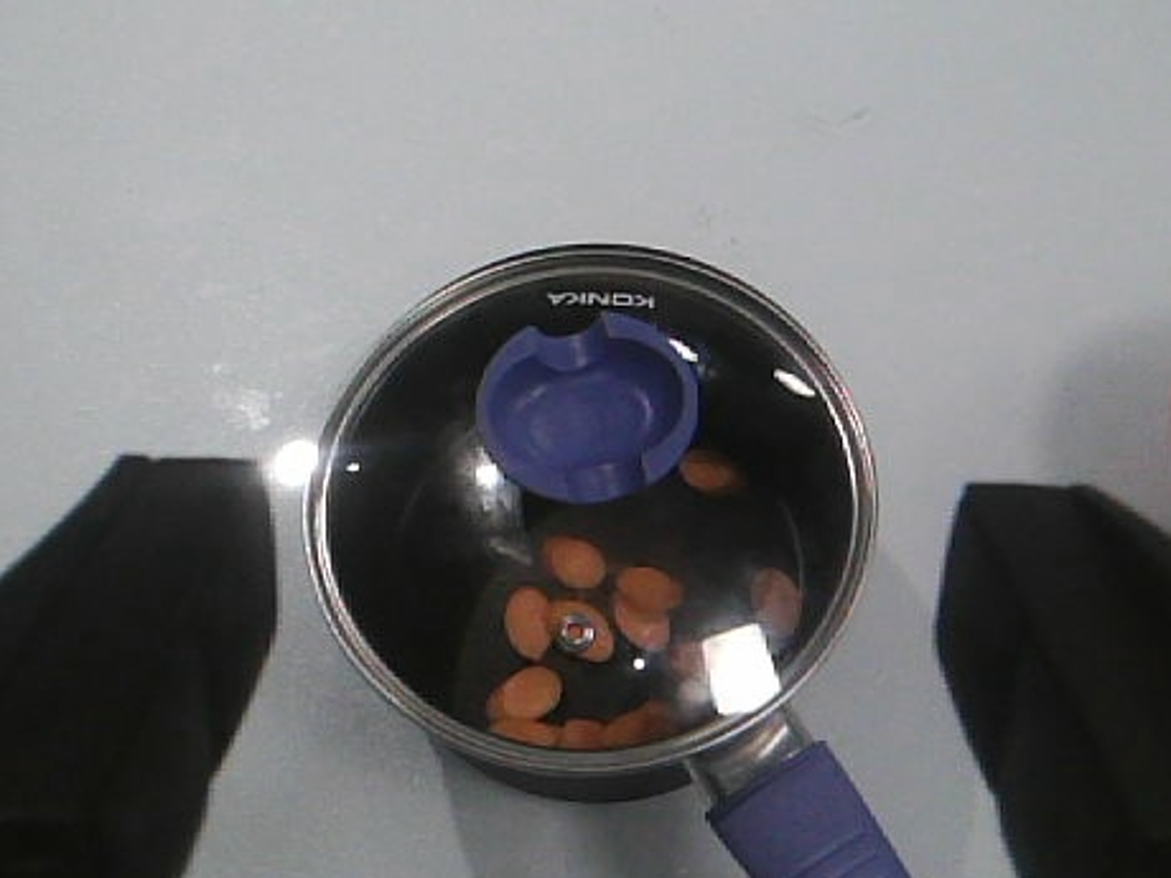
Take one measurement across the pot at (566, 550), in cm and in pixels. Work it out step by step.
Actual size: about 14.6 cm
Opposite edges: (341, 645), (861, 573)
Size in the image = sqrt((861 - 341)^2 + (645 - 573)^2) = 525 px
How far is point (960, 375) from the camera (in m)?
0.49
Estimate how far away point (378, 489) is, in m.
0.38
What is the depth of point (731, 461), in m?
0.46
